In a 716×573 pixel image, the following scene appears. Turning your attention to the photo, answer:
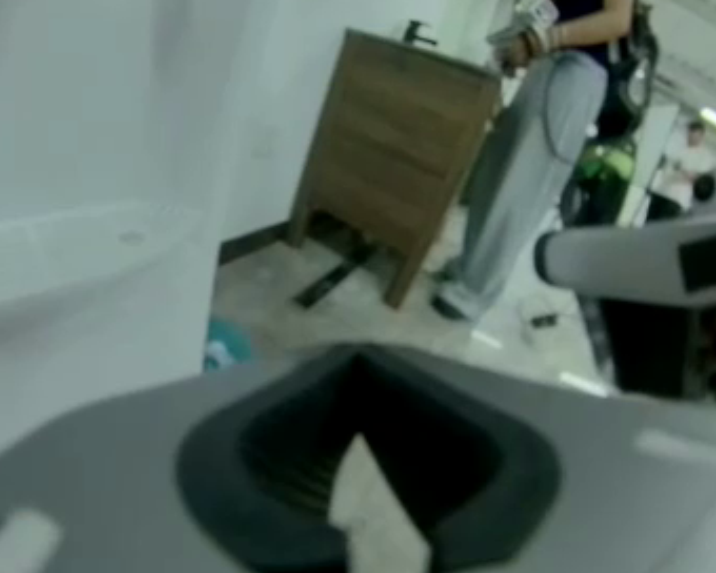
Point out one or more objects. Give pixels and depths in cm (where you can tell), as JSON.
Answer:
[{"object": "standing person", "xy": [552, 133]}, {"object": "dispenser", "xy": [36, 30]}, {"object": "wooden cabinet", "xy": [394, 146], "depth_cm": 80.4}]

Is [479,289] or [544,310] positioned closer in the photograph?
[479,289]

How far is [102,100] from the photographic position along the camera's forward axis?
135mm

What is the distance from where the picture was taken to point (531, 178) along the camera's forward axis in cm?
88.7

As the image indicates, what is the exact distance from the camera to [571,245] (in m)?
0.113

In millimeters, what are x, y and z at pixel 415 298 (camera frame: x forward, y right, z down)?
(1119, 200, 44)

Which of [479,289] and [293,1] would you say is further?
[479,289]

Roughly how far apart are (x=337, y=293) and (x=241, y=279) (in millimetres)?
289

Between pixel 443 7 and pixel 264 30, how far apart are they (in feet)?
4.916

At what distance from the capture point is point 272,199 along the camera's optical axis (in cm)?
89.9

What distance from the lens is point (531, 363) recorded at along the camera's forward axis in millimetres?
1056

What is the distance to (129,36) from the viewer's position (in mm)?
122

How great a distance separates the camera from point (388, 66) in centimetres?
70.7

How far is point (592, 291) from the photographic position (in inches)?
4.39

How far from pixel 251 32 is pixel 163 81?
70 mm

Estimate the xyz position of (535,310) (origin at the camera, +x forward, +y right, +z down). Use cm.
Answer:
(138.4, 80.3, 14.3)

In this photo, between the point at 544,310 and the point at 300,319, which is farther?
the point at 544,310

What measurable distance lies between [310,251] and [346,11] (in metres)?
0.780
